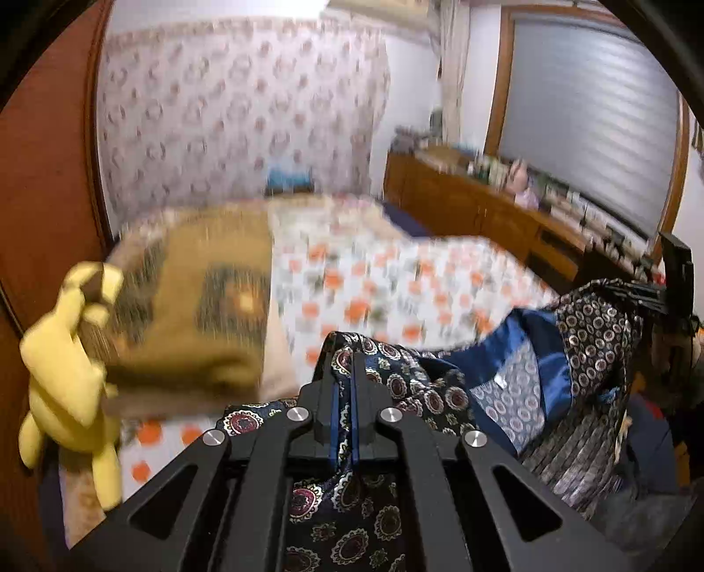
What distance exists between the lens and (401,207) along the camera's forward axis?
2075 mm

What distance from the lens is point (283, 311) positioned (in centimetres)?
30.4

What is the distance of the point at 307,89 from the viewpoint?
1.497 meters

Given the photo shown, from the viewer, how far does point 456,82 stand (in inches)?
58.69

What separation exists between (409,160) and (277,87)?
1124mm

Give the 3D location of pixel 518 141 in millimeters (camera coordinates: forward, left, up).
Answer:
(1376, -1201, 1073)

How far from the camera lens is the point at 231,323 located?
0.669 ft

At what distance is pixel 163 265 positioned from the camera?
0.238 m

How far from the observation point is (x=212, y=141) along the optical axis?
57.73 inches

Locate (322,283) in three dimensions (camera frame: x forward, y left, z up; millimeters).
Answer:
(351, 30, 16)

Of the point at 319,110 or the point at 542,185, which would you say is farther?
the point at 319,110

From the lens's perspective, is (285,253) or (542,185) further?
(542,185)

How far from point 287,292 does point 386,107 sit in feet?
6.993

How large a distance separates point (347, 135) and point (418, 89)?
79.7 cm

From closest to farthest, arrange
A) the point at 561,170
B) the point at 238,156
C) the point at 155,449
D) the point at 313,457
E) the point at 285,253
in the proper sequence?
the point at 313,457 → the point at 155,449 → the point at 285,253 → the point at 561,170 → the point at 238,156

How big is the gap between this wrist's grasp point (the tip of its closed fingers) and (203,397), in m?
0.135

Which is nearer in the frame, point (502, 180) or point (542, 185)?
point (542, 185)

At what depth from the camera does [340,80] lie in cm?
152.6

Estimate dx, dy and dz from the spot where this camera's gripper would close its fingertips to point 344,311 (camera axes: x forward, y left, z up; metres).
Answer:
(0.184, 0.001, 0.016)

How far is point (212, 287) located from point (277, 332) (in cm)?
8.1

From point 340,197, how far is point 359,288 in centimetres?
120.4

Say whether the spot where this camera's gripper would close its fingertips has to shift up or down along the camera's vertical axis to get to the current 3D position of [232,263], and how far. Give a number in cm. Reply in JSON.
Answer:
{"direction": "up", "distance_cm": 6.8}

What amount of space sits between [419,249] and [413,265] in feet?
0.193

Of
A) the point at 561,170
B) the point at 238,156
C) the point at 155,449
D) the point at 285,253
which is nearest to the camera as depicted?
the point at 155,449

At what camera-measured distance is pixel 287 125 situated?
162.3 centimetres

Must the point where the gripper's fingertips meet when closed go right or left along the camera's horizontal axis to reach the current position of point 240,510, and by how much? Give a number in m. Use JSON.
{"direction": "left", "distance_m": 0.022}

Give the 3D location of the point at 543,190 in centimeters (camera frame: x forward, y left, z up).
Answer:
(125.5, -122.3, 65.2)
